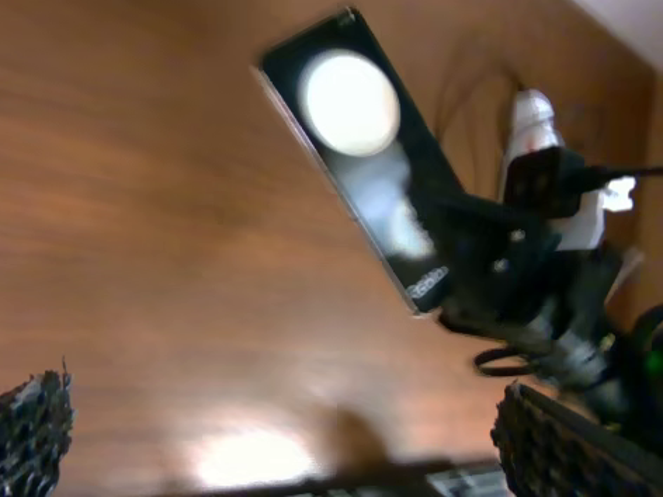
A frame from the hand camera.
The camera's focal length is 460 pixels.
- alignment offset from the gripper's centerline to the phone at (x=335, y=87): 0.022 m to the right, 0.042 m up
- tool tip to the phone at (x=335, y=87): 0.179 m
